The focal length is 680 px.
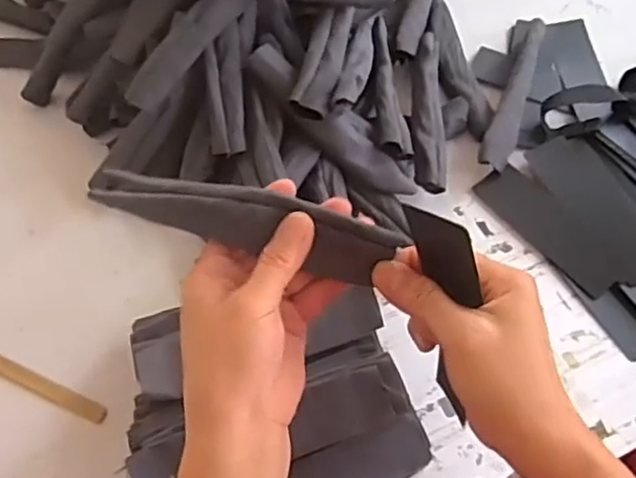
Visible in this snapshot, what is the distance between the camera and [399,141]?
603 millimetres

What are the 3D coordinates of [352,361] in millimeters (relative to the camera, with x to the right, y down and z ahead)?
(26, 91, 503)

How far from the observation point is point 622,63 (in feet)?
2.343

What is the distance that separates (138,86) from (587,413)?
46.6 centimetres

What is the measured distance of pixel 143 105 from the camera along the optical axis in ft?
1.923

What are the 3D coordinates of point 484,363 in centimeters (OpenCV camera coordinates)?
(8.3, 6.2, 33.7)

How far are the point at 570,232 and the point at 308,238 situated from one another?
1.113 ft

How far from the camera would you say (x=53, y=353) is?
611 mm

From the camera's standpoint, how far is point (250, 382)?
0.342 m

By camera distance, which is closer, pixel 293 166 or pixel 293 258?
pixel 293 258

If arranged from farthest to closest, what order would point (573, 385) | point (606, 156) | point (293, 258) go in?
point (606, 156)
point (573, 385)
point (293, 258)

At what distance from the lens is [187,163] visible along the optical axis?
0.604 metres

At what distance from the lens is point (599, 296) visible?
591 mm

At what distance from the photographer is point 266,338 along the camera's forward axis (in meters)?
0.352

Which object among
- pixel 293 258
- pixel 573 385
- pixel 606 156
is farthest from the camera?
pixel 606 156

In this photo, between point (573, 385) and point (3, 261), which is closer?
point (573, 385)

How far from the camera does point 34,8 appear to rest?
78.7 cm

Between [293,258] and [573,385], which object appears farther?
[573,385]

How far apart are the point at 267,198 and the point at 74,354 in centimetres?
32.6

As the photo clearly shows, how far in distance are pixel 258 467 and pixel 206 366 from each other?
5.7cm

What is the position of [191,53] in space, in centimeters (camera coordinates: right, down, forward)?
(-10.9, -16.0, 58.1)

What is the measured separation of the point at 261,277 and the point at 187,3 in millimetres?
353

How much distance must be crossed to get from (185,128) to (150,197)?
0.259 metres
